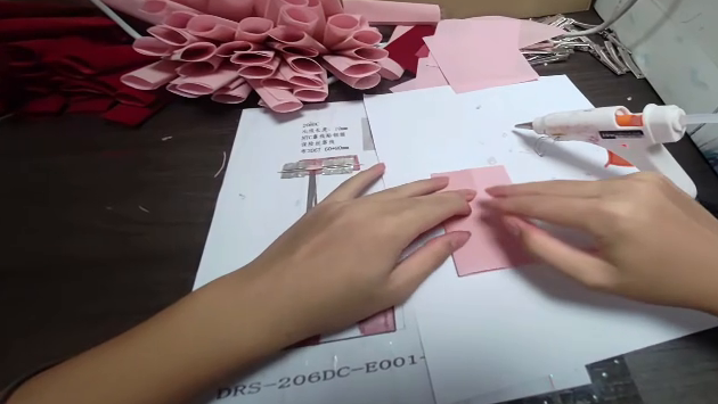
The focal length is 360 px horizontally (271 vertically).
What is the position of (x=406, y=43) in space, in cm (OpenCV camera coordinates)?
(4.4, -21.7, 34.9)

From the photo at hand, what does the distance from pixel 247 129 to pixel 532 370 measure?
0.31 m

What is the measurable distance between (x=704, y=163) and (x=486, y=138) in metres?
0.19

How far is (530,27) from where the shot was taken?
32.8cm

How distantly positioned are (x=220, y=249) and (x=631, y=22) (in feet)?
1.56

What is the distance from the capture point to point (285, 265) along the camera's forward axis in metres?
0.21

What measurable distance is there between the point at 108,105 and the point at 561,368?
0.43 metres

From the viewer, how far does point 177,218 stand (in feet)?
0.99

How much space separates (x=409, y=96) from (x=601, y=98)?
18.9 centimetres

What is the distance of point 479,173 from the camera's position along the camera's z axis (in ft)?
0.89

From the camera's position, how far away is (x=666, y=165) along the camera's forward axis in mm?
200

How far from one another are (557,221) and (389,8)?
0.34 m

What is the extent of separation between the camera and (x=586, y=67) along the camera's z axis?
0.32 meters

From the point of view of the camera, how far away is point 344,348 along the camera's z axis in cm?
23.1

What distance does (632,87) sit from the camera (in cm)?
29.1

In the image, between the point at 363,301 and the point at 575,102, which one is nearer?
the point at 363,301

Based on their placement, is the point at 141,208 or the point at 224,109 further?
the point at 224,109

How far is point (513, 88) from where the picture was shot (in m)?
0.31

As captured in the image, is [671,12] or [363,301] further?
[671,12]

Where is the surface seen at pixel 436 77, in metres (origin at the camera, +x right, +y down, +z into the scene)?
(0.071, -0.160, 0.330)

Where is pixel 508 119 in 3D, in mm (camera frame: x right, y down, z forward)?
(129, -94, 293)
